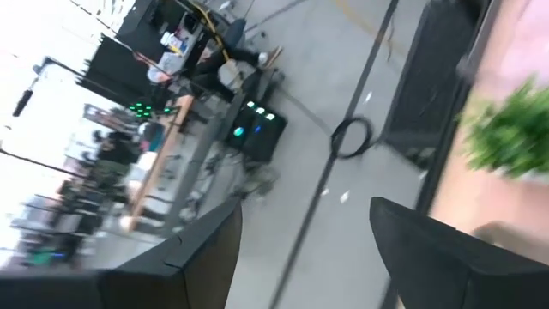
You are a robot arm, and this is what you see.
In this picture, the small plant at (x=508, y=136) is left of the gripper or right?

Right, judging by the image.

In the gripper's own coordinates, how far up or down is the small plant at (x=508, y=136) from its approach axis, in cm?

Move the gripper 2.9cm down.

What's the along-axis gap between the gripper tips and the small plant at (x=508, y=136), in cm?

20.4cm.

